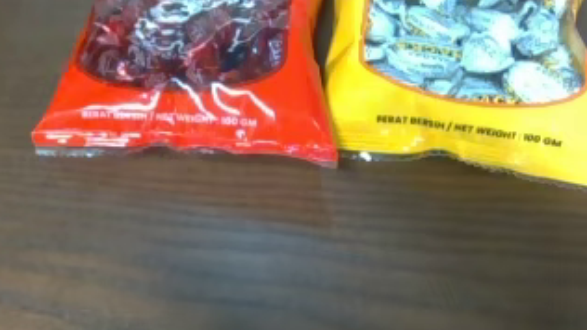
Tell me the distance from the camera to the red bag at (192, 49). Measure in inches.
About 8.8 inches from the camera.
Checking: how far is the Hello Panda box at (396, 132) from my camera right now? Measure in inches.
The camera can't see the Hello Panda box from here.
